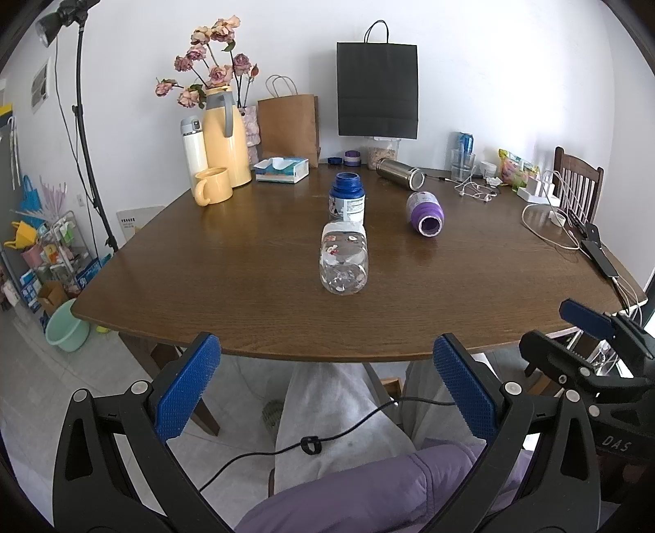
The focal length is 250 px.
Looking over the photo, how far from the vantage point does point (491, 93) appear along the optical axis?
2.144 ft

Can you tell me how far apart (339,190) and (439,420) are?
0.40 meters

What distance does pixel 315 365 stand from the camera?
38.5 centimetres

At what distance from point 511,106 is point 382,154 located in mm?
628

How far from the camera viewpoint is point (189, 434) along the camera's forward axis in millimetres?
764

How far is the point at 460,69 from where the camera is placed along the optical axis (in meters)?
0.63

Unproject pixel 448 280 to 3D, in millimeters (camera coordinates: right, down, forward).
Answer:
(178, 27, 339)

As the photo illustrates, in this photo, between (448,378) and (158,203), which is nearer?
(448,378)

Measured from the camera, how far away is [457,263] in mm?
374

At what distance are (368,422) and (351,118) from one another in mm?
772

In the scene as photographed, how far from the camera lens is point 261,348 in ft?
0.83

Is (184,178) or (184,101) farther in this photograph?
(184,178)

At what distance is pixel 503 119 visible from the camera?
2.307 ft

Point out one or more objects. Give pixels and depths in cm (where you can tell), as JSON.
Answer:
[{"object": "steel tumbler", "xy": [400, 173], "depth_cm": 63.8}, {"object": "upright blue jar", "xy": [347, 200], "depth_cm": 41.4}, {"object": "clear plastic bottle", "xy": [343, 262]}, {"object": "brown table", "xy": [246, 287], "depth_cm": 33.5}, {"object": "yellow mug", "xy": [213, 185], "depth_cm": 56.6}, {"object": "purple cup", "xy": [425, 208], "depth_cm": 41.0}]

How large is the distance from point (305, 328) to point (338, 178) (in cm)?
25.6

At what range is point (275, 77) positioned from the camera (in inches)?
27.80

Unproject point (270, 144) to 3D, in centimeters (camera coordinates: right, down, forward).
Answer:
(-19.6, -41.7, 81.2)
